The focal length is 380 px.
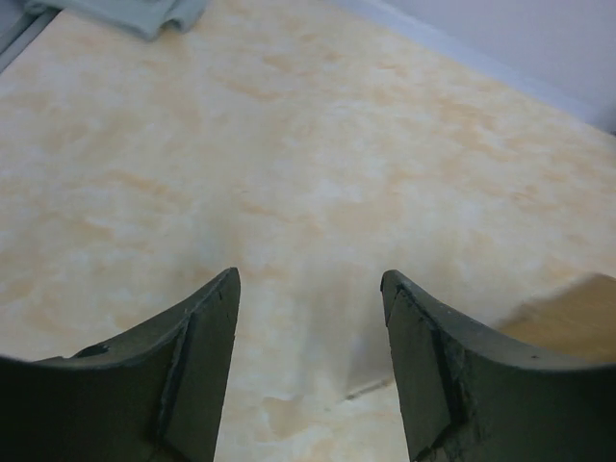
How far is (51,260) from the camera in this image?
27.7 centimetres

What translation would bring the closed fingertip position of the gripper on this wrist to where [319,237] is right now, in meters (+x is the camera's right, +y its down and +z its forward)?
(0.005, -0.014, 0.191)

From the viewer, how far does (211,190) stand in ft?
1.087

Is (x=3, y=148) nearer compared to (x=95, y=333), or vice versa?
(x=95, y=333)

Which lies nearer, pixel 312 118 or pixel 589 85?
pixel 312 118

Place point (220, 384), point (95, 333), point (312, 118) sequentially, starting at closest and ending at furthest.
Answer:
1. point (220, 384)
2. point (95, 333)
3. point (312, 118)

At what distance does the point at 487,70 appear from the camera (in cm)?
50.2

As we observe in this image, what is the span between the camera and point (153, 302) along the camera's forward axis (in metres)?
0.284

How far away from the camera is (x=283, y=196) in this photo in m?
0.347

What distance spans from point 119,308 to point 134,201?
8.9 centimetres

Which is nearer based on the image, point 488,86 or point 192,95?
point 192,95

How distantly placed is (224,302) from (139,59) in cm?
34.2

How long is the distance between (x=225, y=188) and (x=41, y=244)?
0.480 ft

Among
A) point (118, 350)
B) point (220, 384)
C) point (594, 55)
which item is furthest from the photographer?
point (594, 55)

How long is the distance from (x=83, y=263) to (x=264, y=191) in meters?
0.156

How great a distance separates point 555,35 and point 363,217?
35.7 cm

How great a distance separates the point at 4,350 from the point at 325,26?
447 millimetres

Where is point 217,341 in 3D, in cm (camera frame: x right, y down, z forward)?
(-2.9, 3.3, 11.4)

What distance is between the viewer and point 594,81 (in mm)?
496

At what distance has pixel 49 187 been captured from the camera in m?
0.297

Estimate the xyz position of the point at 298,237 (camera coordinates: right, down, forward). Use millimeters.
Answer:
(-13, 5, 336)

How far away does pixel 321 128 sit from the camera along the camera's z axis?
1.280 feet

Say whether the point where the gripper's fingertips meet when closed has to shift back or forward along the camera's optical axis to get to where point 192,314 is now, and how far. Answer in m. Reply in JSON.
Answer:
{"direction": "back", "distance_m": 0.051}

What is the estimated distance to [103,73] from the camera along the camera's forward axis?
350mm

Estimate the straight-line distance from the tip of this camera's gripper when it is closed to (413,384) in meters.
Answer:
0.057

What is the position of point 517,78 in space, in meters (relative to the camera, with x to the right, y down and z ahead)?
(0.280, -0.210, 0.510)

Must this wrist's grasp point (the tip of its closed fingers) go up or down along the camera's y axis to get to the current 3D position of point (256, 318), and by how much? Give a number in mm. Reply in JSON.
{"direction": "down", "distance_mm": 50}
